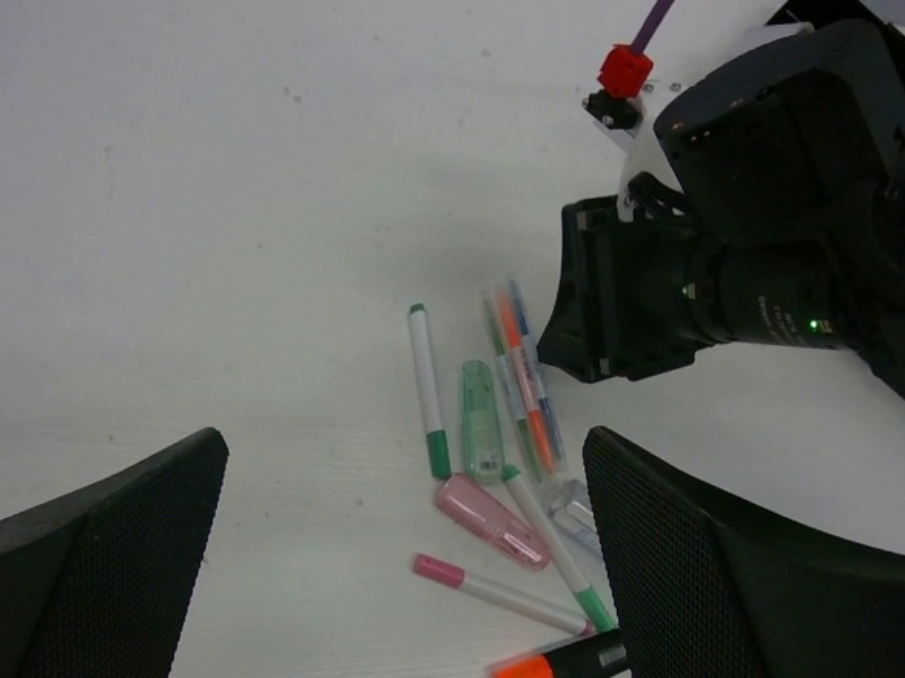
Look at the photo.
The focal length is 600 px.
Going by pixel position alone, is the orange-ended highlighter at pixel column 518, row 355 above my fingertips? yes
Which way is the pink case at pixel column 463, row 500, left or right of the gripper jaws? right
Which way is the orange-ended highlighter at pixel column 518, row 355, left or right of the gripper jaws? right
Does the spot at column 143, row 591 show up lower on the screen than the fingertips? yes
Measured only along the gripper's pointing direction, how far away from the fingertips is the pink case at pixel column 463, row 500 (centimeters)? 11.6
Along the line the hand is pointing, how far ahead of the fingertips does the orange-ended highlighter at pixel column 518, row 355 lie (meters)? 0.219
